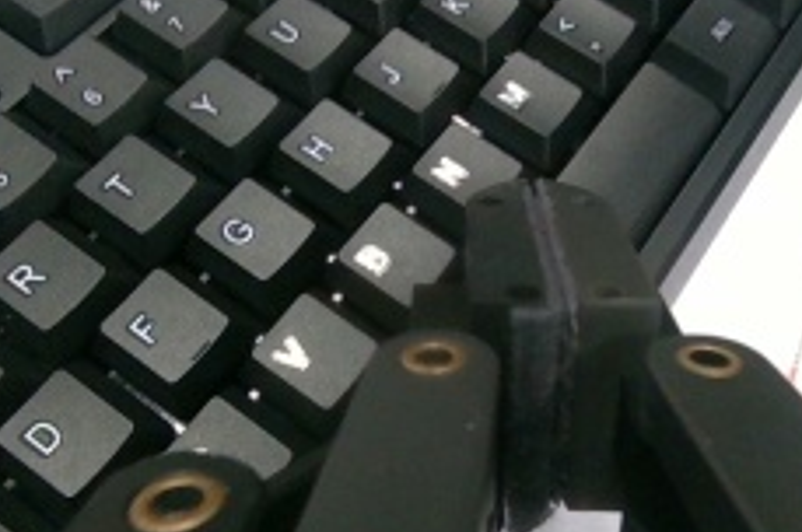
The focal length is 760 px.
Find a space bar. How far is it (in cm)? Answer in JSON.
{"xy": [632, 162], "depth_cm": 12.5}
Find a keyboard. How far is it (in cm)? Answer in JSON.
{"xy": [103, 204], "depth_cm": 11.2}
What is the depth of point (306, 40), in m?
0.13
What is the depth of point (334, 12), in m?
0.13
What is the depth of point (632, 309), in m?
0.08
